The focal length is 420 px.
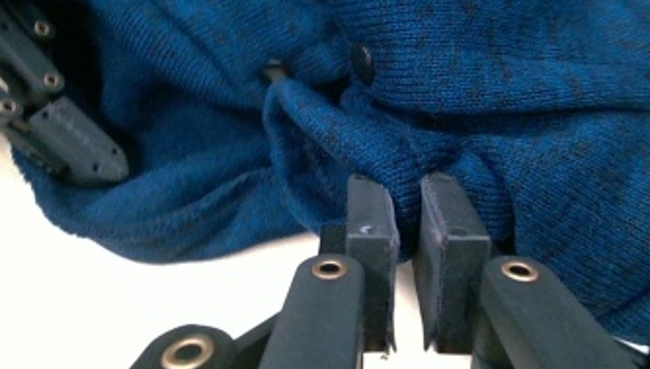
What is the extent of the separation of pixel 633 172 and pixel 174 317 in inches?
6.28

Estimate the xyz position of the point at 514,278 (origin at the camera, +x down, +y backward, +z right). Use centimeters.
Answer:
(1.5, -6.6, 3.0)

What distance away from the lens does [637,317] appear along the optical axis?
0.091 m

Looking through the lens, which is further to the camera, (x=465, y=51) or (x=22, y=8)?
(x=22, y=8)

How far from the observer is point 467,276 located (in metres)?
0.075

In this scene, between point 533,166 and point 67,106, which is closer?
point 533,166

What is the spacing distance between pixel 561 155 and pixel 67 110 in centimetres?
17.7

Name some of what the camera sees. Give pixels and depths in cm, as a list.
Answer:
- cardigan (529,82): 10.1 cm

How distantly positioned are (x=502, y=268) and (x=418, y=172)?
0.118 ft

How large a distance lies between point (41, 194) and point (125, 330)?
0.062 metres

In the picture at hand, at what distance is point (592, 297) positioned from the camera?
0.094 meters

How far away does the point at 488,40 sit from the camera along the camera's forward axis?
0.110 metres

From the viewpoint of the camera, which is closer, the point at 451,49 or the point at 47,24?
the point at 451,49

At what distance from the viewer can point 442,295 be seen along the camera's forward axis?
0.076 m

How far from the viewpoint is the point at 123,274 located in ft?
0.595

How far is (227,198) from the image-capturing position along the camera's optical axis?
0.545 ft

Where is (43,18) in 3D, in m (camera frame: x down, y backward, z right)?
(-0.068, -0.177, -0.114)

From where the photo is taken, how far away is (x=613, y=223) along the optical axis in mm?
91
